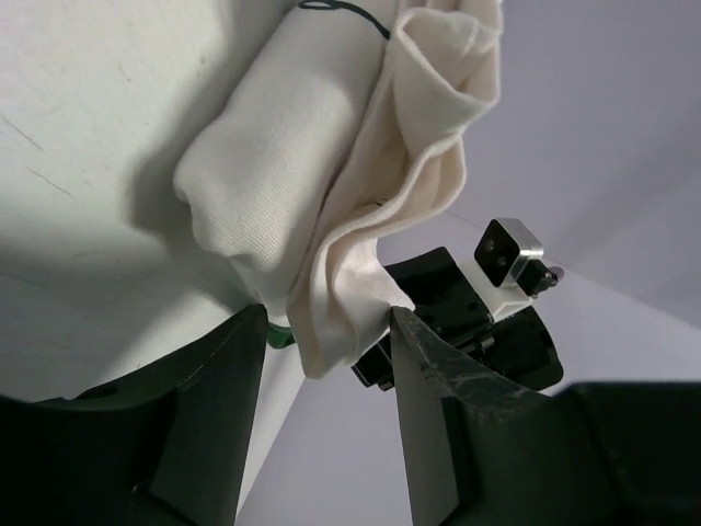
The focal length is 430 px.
**How long is a straight line from the fingertips to the cloth @ (312, 169)? I need it in centimetres. Answer in a sentence.**
Distance from the claw tips to the cloth @ (312, 169) is estimated at 5.4 centimetres.

